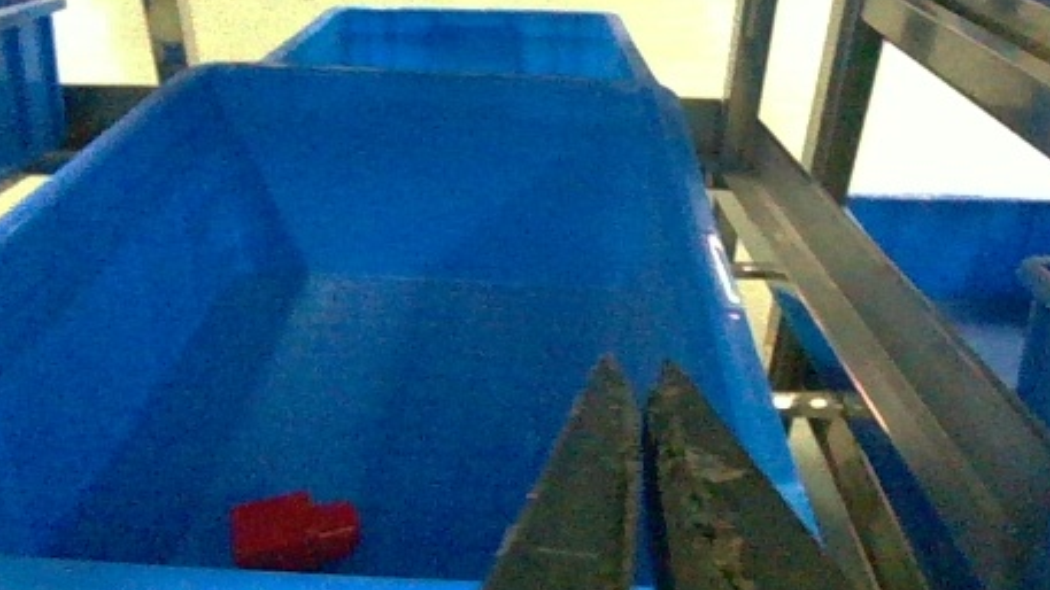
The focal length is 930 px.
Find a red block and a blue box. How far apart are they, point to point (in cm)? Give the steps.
Red block: at (292, 531), depth ≈ 44.2 cm
Blue box: at (145, 301), depth ≈ 52.6 cm
Difference in the image plane ≈ 14.6 cm
Depth difference = 52.6 - 44.2 = 8.4 cm
Straight-line distance = sqrt(difference in the image plane^2 + depth difference^2) = sqrt(14.6^2 + 8.4^2) = 16.8 cm
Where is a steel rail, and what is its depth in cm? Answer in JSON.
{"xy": [878, 324], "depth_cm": 70.7}
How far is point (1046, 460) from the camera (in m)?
0.49
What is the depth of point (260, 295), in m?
0.66
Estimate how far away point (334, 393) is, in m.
0.57
